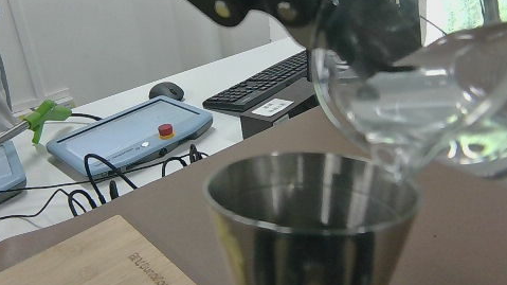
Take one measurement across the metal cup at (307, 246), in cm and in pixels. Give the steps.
Physical size ≈ 3.6 cm
Edge pixels: (223, 246), (403, 246)
Size in pixels = 403 - 223 = 180 px
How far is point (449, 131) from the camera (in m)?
0.12
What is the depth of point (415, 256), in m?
0.49
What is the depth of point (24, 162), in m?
1.02
